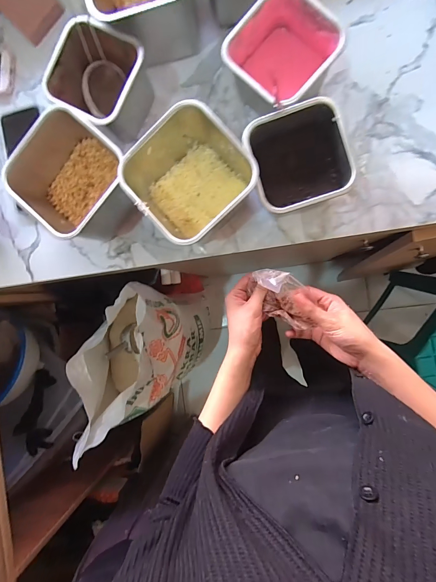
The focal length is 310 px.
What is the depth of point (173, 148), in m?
0.360
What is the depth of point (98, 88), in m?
0.397
